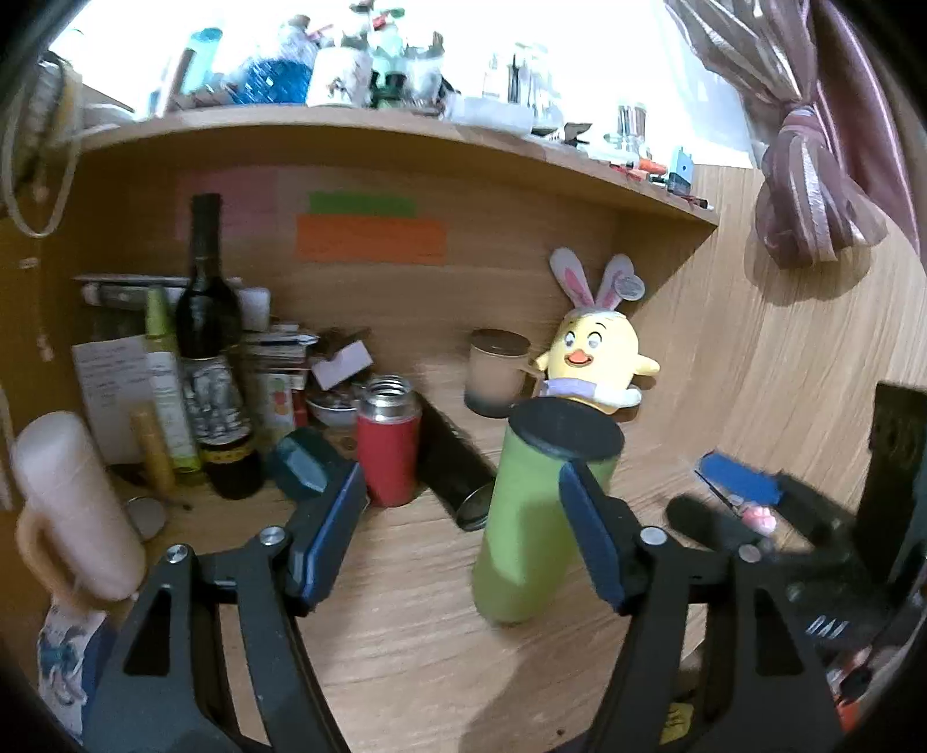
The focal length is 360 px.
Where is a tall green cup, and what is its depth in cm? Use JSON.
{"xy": [529, 545], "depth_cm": 18.5}
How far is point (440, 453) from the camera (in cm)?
35.3
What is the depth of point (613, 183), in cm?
29.5
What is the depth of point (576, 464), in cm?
10.7
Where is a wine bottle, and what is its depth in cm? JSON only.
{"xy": [207, 307], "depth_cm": 23.7}
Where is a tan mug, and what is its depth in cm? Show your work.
Position in the image: (497, 369)
Edges: (501, 418), (510, 332)
Span in the image = sqrt((510 - 501)^2 + (418 - 332)^2) = 86 px
True span: about 13.0 cm
Depth = focal length * true span / span in the image = 360 * 13.0 / 86 = 54.4 cm
